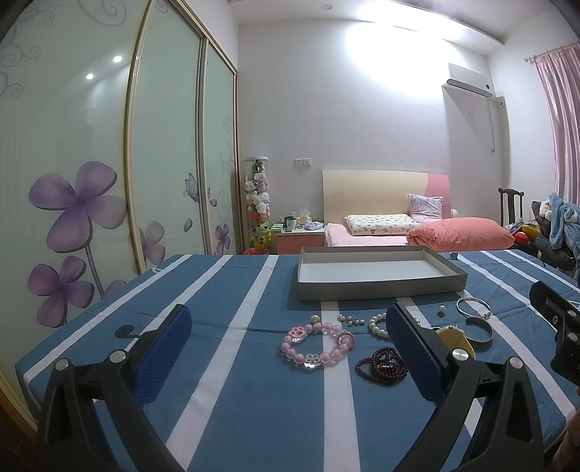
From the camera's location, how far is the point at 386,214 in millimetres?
2281

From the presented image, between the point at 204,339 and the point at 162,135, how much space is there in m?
1.211

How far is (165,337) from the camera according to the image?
7.7 cm

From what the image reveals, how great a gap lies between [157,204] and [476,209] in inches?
126.53

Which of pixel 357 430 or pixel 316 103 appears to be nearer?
pixel 357 430

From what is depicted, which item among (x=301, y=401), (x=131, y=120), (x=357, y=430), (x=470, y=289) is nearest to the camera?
(x=357, y=430)

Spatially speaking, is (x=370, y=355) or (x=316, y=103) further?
(x=316, y=103)

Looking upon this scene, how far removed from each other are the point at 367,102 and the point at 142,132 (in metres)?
2.179

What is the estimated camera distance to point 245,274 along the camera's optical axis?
505 millimetres

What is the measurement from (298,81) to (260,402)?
2681mm

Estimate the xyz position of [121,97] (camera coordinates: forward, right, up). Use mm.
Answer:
(669, -713, 592)

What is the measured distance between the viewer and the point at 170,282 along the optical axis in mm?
462

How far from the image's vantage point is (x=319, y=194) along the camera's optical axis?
93.80 inches

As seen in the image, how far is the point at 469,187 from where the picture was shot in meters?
2.180

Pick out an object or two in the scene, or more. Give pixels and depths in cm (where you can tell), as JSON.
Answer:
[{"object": "dark cuff bangle", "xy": [480, 332]}, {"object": "dark red bead bracelet", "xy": [382, 362]}, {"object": "empty grey tray", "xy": [379, 288], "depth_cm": 36.0}, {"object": "thin silver bangle", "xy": [473, 307]}, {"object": "white pearl bracelet", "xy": [378, 325]}, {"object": "pink bead bracelet", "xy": [317, 345]}]

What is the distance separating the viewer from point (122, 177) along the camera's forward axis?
0.766m

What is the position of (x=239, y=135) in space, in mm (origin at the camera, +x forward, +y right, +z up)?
(2318, -538, 1071)

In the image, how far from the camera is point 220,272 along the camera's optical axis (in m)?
0.517
